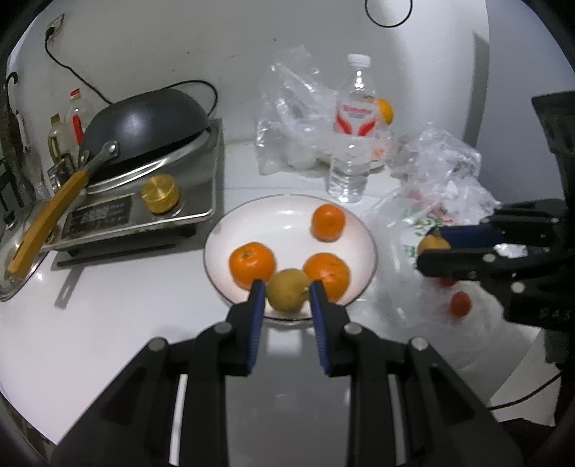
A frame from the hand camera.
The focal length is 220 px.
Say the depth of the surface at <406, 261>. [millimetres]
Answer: About 240 millimetres
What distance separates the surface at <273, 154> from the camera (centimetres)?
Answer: About 39.3 centimetres
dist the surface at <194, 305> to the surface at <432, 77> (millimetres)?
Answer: About 926 millimetres
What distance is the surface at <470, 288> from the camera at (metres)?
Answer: About 0.198 metres
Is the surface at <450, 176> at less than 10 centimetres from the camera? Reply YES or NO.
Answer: NO
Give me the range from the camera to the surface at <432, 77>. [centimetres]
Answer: About 50.7 centimetres
